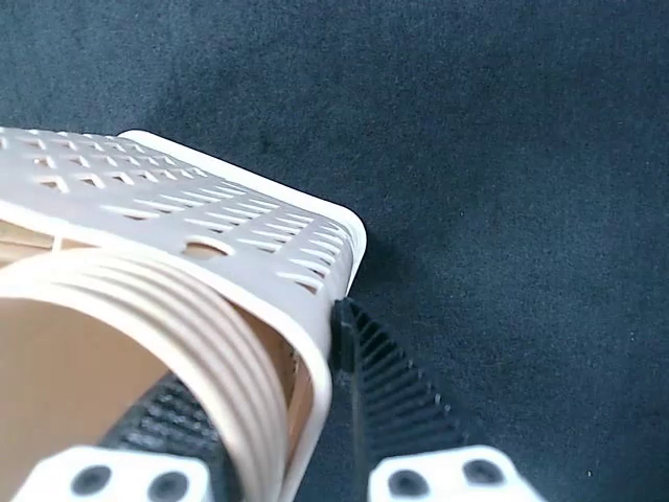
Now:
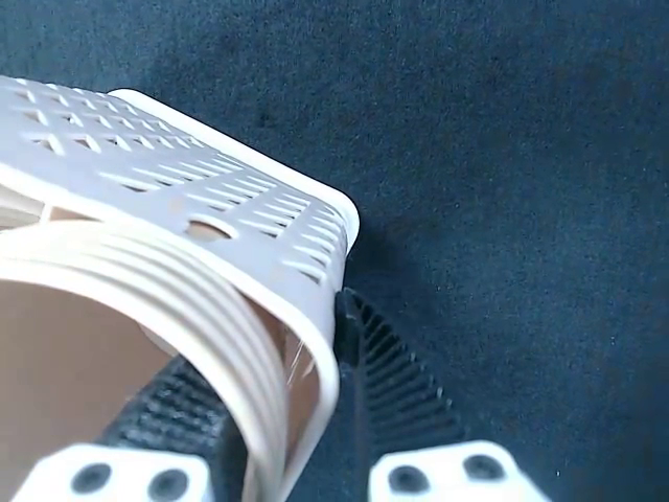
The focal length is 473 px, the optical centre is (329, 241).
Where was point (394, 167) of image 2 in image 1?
[396, 182]
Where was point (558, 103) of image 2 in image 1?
[554, 105]
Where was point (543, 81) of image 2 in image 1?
[536, 85]
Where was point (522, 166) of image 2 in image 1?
[523, 170]
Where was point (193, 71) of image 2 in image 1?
[196, 106]
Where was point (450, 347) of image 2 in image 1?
[468, 354]
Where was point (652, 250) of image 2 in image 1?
[664, 243]
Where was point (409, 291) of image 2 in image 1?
[422, 301]
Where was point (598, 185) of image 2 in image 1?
[602, 183]
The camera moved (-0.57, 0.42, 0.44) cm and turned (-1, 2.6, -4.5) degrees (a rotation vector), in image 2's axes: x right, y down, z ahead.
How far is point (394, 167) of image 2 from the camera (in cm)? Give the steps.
Same point in image 1: (396, 182)
Lens distortion: small
Corrected for the turn = (396, 182) rotated by (1, -2.6, 4.5) degrees = (379, 179)
Parallax in x = 379 - 394 = -15 px
Pixels from centre = 379 - 329 = 50 px
Depth = (focal length * move right - pixels from centre * move ahead) / parallax = (473 * (-0.57) - 50 * 0.44) / (-15) = (-269.61 - 22) / (-15) = -291.61 / (-15) = 19.4 cm
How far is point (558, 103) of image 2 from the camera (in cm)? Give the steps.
Same point in image 1: (554, 105)
Lens distortion: small
Corrected for the turn = (554, 105) rotated by (1, -2.6, 4.5) degrees = (539, 116)
Parallax in x = 539 - 558 = -19 px
Pixels from centre = 539 - 329 = 210 px
Depth = (focal length * move right - pixels from centre * move ahead) / parallax = (473 * (-0.57) - 210 * 0.44) / (-19) = (-269.61 - 92.4) / (-19) = -362.01 / (-19) = 19.1 cm
